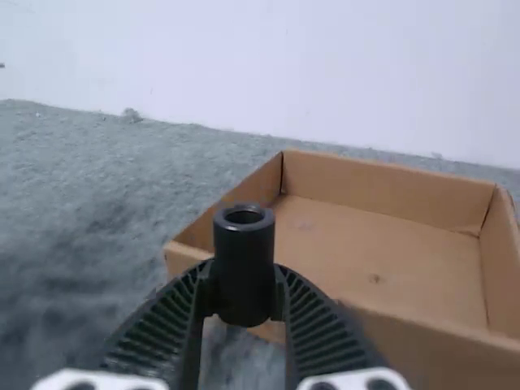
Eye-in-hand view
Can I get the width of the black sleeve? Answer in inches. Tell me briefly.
That'd be about 0.8 inches.

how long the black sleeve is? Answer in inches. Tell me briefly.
close to 1.6 inches

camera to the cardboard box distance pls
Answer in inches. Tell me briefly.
That's 10.0 inches.

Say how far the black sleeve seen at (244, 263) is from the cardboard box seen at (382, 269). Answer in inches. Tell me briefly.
Close to 6.6 inches.

